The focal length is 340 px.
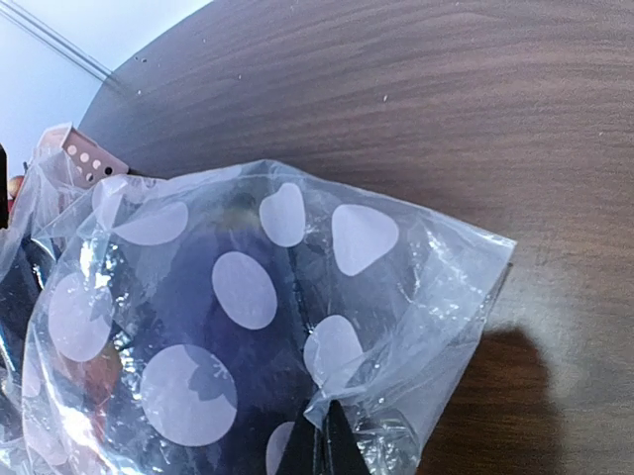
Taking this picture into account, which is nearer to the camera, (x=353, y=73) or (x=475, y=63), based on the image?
(x=475, y=63)

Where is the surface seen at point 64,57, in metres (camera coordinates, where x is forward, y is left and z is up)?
(0.585, 0.643, 0.445)

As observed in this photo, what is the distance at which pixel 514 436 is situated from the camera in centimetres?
8.9

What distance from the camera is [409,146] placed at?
0.15 m

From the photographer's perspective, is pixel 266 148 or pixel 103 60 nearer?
pixel 266 148

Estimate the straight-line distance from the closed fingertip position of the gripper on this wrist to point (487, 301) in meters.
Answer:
0.07

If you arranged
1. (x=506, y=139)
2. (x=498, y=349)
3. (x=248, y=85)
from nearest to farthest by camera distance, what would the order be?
(x=498, y=349), (x=506, y=139), (x=248, y=85)

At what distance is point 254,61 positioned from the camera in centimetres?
25.6

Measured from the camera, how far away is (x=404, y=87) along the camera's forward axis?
0.17m

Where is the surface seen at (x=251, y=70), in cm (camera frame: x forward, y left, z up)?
(25.2, 5.9, 13.7)

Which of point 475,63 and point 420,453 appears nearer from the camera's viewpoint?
point 420,453

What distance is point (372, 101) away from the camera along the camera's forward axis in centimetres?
17.3

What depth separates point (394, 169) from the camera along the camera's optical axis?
15.1 cm

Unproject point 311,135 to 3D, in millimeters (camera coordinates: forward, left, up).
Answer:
(187, 6, 58)

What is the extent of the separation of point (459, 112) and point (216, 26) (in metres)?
0.35

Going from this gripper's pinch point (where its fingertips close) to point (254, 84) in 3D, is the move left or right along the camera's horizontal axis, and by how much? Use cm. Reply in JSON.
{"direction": "left", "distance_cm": 5.4}

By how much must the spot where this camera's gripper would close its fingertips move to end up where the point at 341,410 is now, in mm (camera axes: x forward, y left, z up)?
(-10, -4, 8)

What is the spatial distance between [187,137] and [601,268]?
11.57 inches

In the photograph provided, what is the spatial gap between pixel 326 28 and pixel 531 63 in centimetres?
15.6

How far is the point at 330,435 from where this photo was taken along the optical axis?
2.78 inches

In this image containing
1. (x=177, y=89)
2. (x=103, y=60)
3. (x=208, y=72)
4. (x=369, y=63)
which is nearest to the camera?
(x=369, y=63)

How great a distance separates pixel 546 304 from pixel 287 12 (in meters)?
0.31

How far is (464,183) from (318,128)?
0.299 ft

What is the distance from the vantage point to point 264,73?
9.43 inches

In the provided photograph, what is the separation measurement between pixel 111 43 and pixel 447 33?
74.8cm

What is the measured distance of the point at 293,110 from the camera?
203 mm

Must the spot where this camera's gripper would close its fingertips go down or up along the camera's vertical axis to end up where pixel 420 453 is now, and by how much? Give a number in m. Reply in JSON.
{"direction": "down", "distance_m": 0.028}
